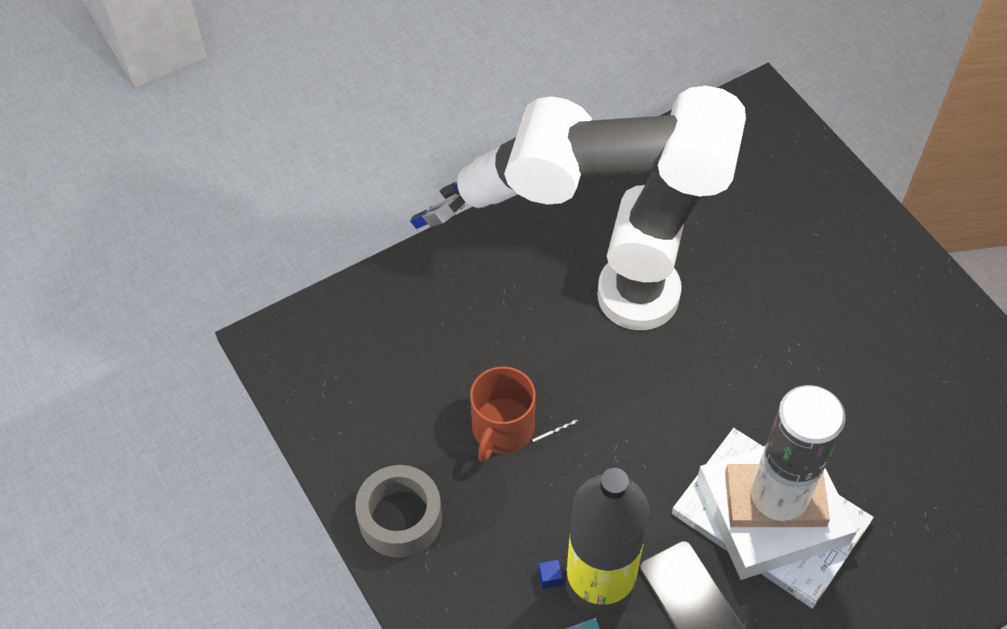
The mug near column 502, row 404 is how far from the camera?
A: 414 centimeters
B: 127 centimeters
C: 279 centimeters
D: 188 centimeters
D: 188 centimeters
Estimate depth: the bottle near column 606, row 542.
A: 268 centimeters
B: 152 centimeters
B: 152 centimeters
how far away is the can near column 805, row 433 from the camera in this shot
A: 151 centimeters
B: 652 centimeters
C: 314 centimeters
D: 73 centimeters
A: 151 centimeters
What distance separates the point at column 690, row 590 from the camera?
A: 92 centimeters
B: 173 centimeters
B: 173 centimeters
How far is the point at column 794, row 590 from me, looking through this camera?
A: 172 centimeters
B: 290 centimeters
A: 172 centimeters
